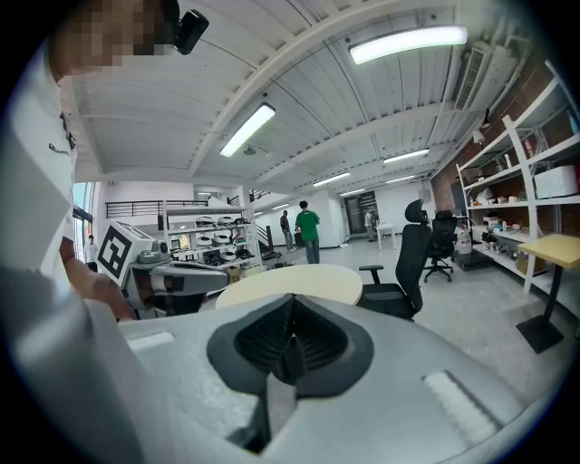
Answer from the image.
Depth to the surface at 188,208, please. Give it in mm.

2088

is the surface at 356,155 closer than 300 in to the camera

yep

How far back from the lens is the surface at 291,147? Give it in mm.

2566

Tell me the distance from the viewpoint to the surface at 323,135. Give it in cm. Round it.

228

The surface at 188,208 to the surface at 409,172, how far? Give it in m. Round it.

6.79

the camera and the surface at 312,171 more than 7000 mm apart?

nope

